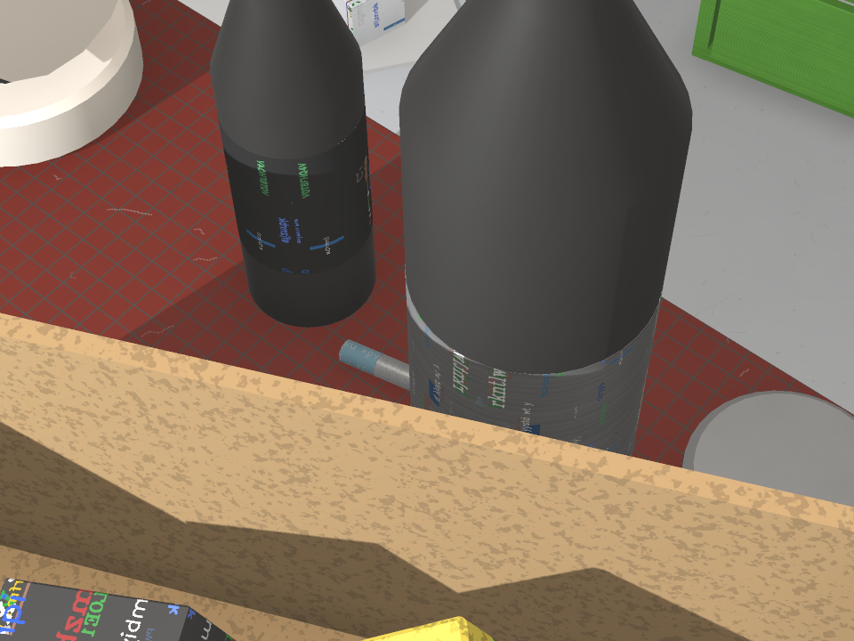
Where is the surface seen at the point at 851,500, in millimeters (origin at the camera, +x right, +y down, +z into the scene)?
(167, 71, 610)

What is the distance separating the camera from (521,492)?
19.15 inches

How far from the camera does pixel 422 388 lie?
0.552 m

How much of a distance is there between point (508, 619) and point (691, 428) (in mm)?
150

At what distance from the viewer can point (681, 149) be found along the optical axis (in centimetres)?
45.3

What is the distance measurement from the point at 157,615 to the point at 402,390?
0.688ft

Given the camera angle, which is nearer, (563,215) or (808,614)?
(563,215)

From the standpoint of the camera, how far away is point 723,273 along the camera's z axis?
5.072 feet

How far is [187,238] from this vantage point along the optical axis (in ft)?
2.415

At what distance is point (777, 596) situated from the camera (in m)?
0.495

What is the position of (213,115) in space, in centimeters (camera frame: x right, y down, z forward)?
(-10.7, -10.3, 78.2)

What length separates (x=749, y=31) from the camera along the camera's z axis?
1637mm

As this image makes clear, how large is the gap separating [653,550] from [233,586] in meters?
0.190

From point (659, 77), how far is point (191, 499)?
0.758 feet

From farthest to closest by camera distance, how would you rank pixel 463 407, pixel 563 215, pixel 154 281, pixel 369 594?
pixel 154 281, pixel 369 594, pixel 463 407, pixel 563 215

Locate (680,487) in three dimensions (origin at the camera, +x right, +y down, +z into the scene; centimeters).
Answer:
(7.6, 5.0, 46.1)

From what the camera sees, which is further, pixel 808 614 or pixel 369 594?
pixel 369 594

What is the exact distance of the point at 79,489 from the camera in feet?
1.884

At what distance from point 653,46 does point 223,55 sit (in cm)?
20.8

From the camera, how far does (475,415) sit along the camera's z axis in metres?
0.533

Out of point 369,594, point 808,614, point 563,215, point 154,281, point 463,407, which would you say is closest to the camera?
point 563,215

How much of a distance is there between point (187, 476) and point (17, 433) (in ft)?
0.210
